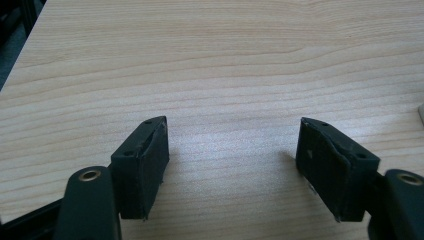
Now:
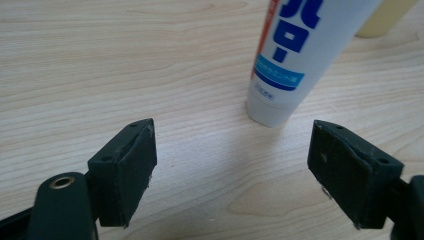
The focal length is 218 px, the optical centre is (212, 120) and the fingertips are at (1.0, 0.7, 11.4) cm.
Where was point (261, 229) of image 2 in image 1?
out of view
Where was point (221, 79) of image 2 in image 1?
[374, 74]
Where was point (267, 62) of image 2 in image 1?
out of view
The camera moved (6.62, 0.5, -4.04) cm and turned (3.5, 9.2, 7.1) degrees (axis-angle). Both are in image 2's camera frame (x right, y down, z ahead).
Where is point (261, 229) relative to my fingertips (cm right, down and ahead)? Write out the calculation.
In image 1: out of view, so can't triangulate
Estimated depth ≈ 12.6 cm
Right of the camera = (x − centre x) × depth / focal length = (261 − 212) × 12.6 / 218 = 2.8 cm
Down from the camera = (y − centre y) × depth / focal length = (229 − 120) × 12.6 / 218 = 6.3 cm
From the fingertips = (right, down, depth) − fingertips = (2.8, 6.3, 12.6) − (1.0, 0.7, 11.4) = (1.8, 5.6, 1.2) cm
Is that point where the fingertips would close? no
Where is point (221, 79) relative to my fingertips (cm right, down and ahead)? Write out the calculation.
In image 1: (374, 74)
Lens distortion: small
Without the rotation = (374, 74) rotated by (-3.5, -9.2, -7.1) degrees = (318, 76)
Shift in x = 318 − 221 = 97 px
Pixels from centre = 318 − 212 = 106 px
Depth = (focal length × move right − pixels from centre × move ahead) / shift = (218 × 6.62 − 106 × (-4.04)) / 97 = (1443.16 − (-428.24)) / 97 = 1871.4 / 97 = 19.3 cm
Right of the camera = (x − centre x) × depth / focal length = (221 − 212) × 19.3 / 218 = 0.8 cm
Down from the camera = (y − centre y) × depth / focal length = (79 − 120) × 19.3 / 218 = -3.6 cm
From the fingertips = (right, down, depth) − fingertips = (0.8, -3.6, 19.3) − (1.0, 0.7, 11.4) = (-0.2, -4.3, 7.9) cm
Is that point where the fingertips would close? no
